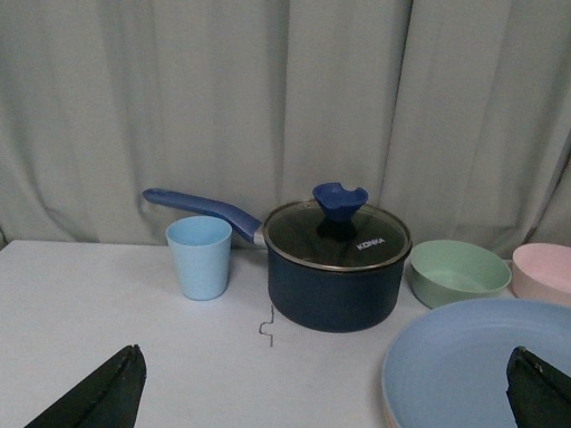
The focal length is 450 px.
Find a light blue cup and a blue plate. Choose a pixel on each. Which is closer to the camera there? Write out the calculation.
Light blue cup: at (201, 276), depth ≈ 52.3 cm
Blue plate: at (444, 382), depth ≈ 42.4 cm
Depths: 42.4 < 52.3
Closer: blue plate
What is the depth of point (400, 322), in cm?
51.9
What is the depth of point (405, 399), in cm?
39.4
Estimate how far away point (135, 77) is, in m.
0.514
